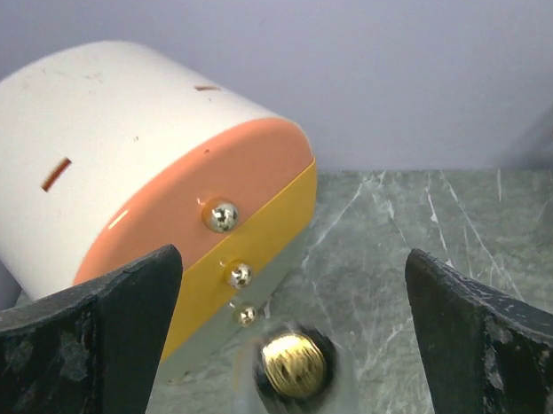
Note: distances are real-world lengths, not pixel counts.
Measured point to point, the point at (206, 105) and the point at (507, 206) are 45.2 centimeters apart.
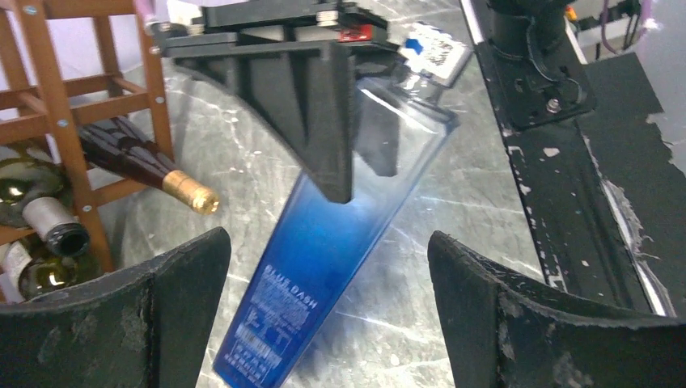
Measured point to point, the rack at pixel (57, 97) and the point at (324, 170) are 33.0 centimeters apart.
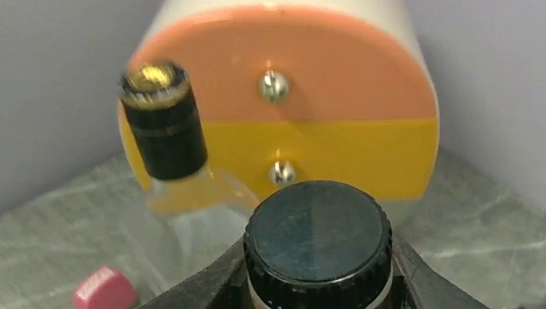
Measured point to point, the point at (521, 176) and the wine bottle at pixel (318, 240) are 47.2 centimeters apart.
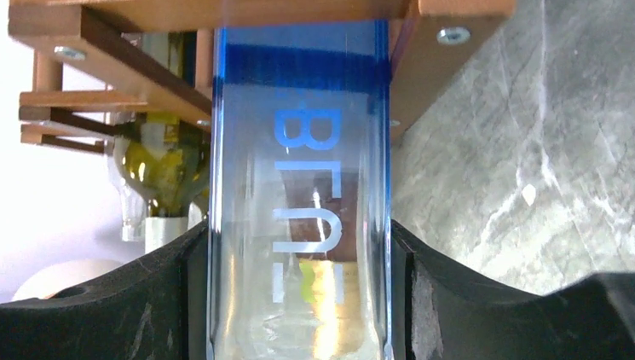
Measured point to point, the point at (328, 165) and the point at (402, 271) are 3.9 centimeters apart.
